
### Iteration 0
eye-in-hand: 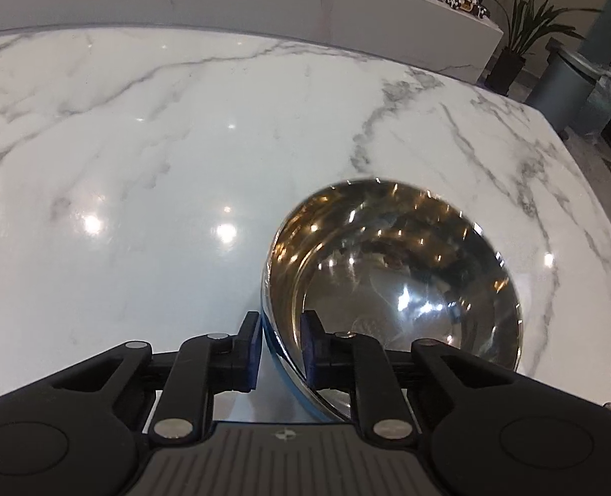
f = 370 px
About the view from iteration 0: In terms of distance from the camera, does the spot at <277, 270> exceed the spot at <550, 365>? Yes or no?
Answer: no
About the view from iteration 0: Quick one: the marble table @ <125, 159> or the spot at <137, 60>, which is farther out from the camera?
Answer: the spot at <137, 60>

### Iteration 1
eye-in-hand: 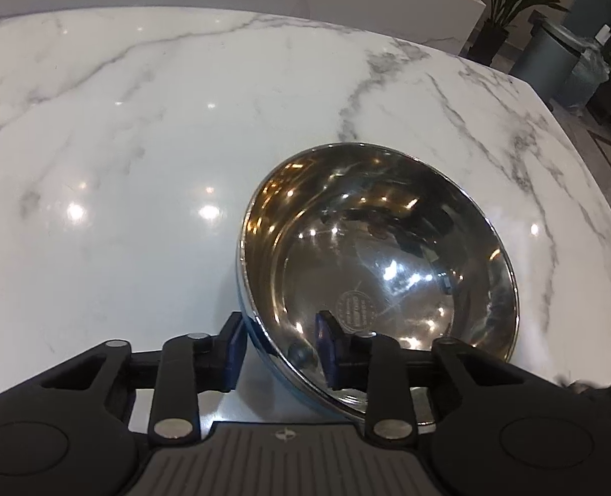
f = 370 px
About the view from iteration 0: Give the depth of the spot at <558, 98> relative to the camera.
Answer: 131 centimetres
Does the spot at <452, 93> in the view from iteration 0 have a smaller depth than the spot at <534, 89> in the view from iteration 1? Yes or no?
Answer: yes
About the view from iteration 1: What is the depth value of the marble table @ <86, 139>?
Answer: 22 centimetres
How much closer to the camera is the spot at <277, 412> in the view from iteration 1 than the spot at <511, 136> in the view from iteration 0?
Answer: 26 centimetres
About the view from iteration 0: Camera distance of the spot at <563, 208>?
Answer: 37 centimetres
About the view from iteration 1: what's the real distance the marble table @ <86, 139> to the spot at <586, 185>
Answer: 56 centimetres
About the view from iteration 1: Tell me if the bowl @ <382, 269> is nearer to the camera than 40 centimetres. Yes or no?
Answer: yes
